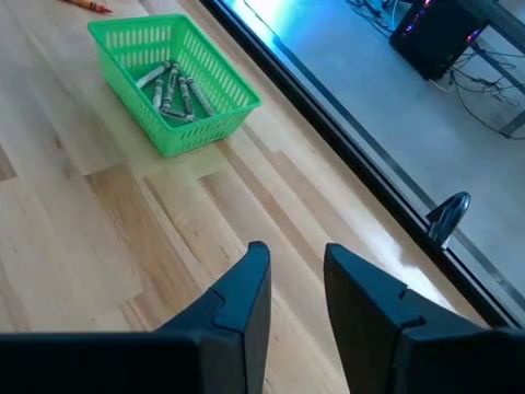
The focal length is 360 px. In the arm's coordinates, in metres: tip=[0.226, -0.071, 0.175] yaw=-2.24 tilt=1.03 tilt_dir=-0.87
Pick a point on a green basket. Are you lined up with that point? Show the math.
Green basket: pixel (139, 42)
Spot straight below the gripper: (199, 372)
Offset right in the image: about -0.109 m
Offset up in the image: about 0.310 m
Image right, in the arm's axes = (cos(yaw), sin(yaw)) = (cos(-2.24), sin(-2.24)) = (-0.620, -0.784)
Image up, in the arm's axes = (-sin(yaw), cos(yaw)) = (0.784, -0.620)
Move = offset right * image right + offset up * image up = -0.109 * (-0.620, -0.784) + 0.310 * (0.784, -0.620) = (0.311, -0.107) m
Goal = tip + move = (0.226, -0.071) + (0.311, -0.107) = (0.537, -0.178) m
Length of the move = sqrt(0.311^2 + (-0.107)^2) = 0.329 m
Lined up (within 0.02 m)? 0.329 >= 0.02, so no
